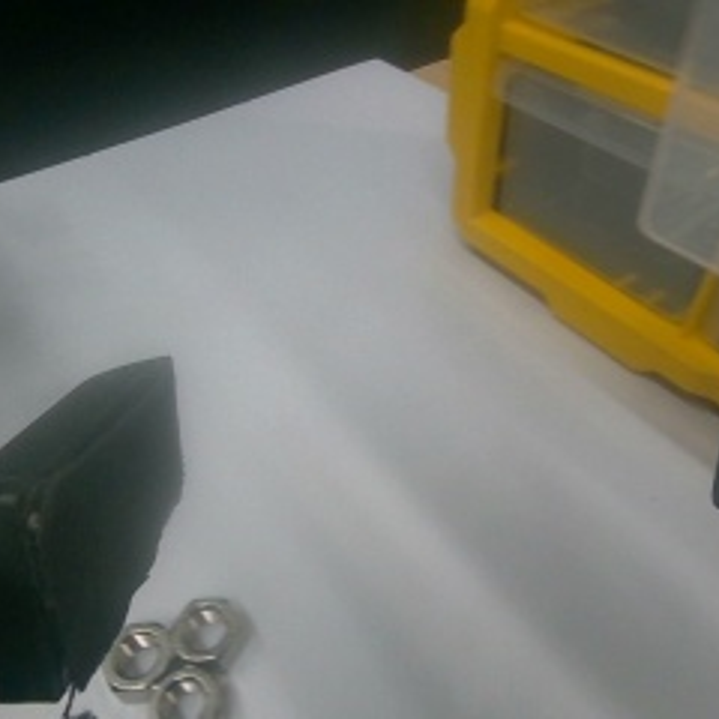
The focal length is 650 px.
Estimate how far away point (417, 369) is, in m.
0.30
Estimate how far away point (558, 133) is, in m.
0.28
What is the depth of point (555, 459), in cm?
26.5
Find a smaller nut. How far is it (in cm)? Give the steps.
Pixel: (214, 627)
Edges: (184, 614), (235, 652)
Apparent size = sqrt((235 - 184)**2 + (652 - 614)**2) = 64 px
Physical size ~ 2.2 cm
Depth = focal length * physical size / apparent size = 650 * 2.2 / 64 = 22.3 cm
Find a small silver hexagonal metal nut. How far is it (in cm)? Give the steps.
Pixel: (187, 687)
Edges: (154, 692), (226, 692)
Apparent size = 226 - 154 = 72 px
Physical size ~ 2.2 cm
Depth = focal length * physical size / apparent size = 650 * 2.2 / 72 = 19.9 cm
